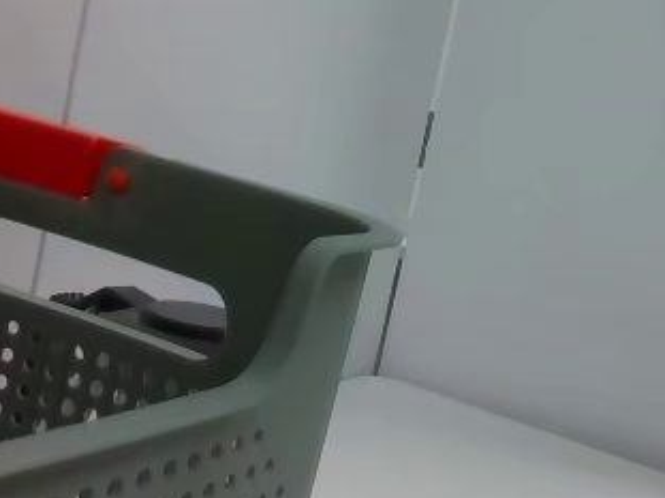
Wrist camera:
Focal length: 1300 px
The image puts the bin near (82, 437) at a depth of 0.267 m.
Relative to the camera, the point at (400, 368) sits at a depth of 1.007 m.
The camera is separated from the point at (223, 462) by 0.329 m.
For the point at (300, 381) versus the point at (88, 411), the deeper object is the point at (88, 411).
